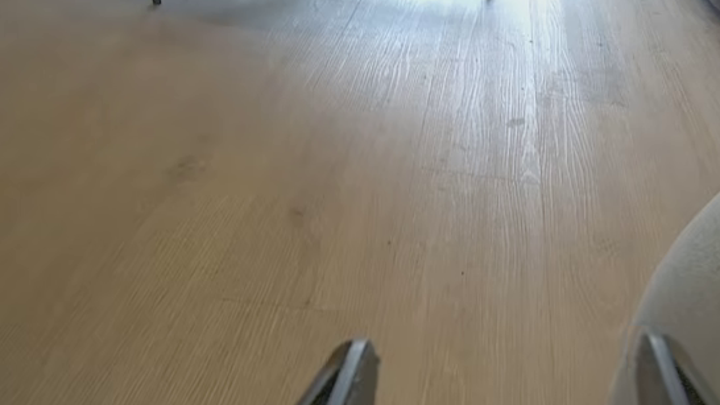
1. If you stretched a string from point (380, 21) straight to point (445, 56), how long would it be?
Approximately 18.3 centimetres.
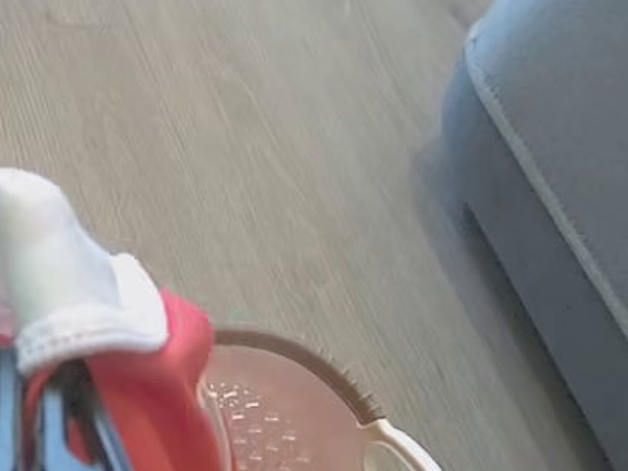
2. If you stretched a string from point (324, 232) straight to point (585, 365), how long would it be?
Approximately 21.0 centimetres.
